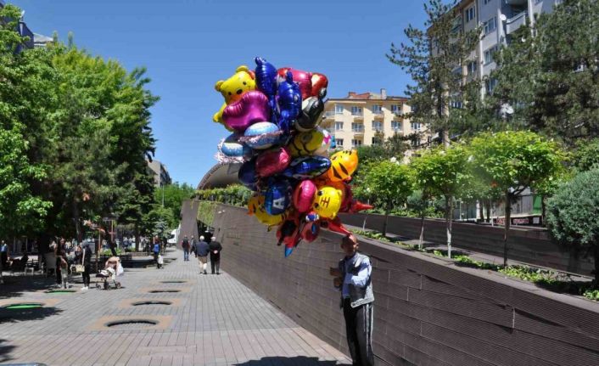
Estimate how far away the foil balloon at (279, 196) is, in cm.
585.5
